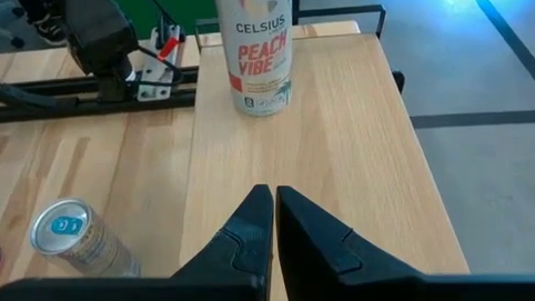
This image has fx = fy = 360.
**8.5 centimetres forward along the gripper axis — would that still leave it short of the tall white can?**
yes

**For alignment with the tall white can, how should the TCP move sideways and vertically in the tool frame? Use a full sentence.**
Centering the claw on the tall white can means moving it 0 centimetres to the left and 4 centimetres up.

